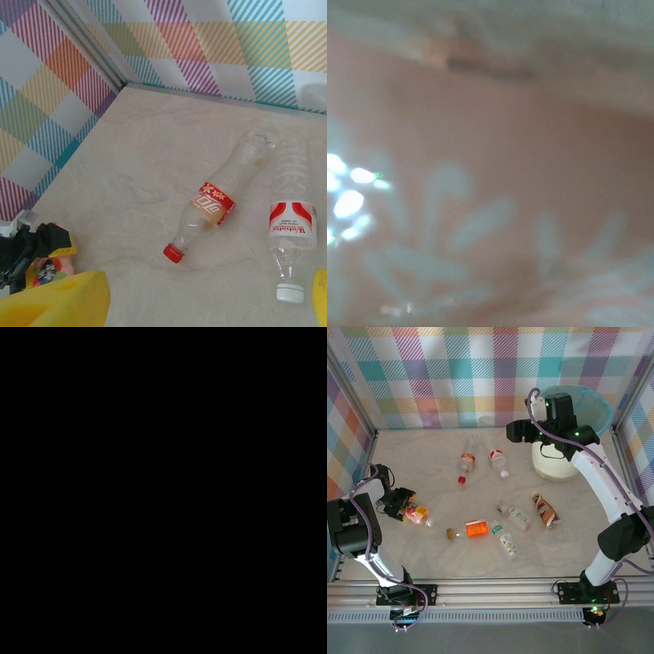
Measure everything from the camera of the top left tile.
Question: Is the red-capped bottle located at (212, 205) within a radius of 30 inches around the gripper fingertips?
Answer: Yes.

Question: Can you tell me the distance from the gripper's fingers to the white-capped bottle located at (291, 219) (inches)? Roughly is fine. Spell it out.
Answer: Twelve inches.

